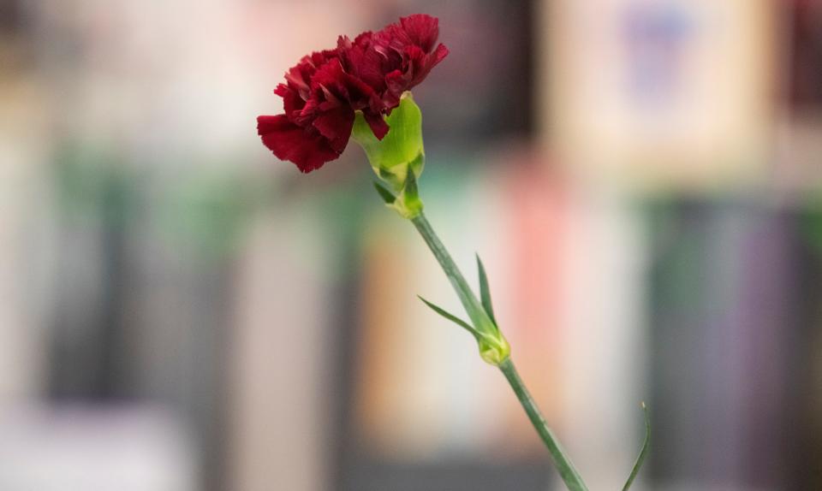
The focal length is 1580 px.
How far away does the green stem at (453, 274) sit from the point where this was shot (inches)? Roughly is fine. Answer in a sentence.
The camera sees the green stem at (453, 274) at a depth of 16 inches.
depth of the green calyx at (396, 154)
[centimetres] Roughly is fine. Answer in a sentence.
The green calyx at (396, 154) is at a depth of 44 centimetres.
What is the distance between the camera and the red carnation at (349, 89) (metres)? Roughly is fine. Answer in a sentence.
The red carnation at (349, 89) sits 0.41 metres from the camera.
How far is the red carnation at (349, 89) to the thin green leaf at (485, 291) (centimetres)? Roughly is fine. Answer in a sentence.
The direct distance between the red carnation at (349, 89) and the thin green leaf at (485, 291) works out to 8 centimetres.
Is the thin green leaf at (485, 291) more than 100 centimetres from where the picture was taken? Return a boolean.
false
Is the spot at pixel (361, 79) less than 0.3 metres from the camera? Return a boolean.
false
